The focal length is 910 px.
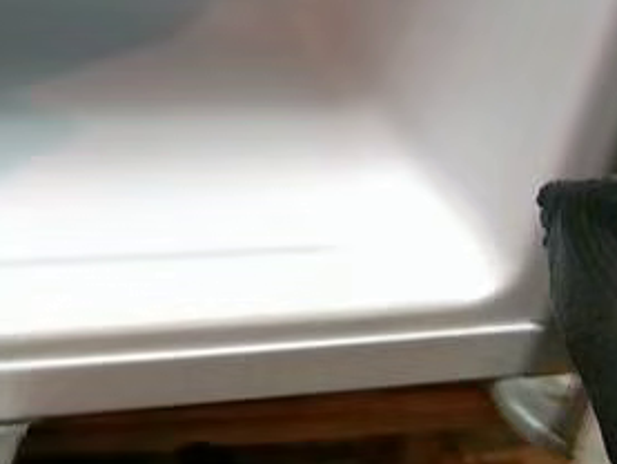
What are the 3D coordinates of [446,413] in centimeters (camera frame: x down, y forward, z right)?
(5.9, 32.0, 4.4)

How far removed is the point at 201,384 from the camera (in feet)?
0.906

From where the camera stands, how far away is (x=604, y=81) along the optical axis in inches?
10.21

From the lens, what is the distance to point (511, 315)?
303mm

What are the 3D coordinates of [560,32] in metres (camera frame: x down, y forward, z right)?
(-0.059, 0.271, 0.073)

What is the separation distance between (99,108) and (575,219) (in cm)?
28.1

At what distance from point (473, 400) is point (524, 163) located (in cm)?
8.2

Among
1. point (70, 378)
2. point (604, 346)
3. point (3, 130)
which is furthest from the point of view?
point (3, 130)

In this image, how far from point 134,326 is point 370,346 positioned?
0.244 ft

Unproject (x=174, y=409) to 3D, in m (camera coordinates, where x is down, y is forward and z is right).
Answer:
(0.055, 0.289, -0.043)

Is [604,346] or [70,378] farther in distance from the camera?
[70,378]

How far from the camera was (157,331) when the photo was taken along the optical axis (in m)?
0.268

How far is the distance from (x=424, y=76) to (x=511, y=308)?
0.093 m

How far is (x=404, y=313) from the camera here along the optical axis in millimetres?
295

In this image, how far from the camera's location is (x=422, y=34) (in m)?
0.342

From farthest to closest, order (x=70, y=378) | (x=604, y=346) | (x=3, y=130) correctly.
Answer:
(x=3, y=130), (x=70, y=378), (x=604, y=346)

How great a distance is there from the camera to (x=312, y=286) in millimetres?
295

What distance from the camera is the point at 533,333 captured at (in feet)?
1.013

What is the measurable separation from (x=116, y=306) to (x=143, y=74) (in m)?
0.143

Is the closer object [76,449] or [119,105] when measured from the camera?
[76,449]

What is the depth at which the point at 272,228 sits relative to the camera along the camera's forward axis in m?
0.314

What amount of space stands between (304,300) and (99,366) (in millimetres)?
68

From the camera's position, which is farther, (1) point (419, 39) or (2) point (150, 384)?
(1) point (419, 39)
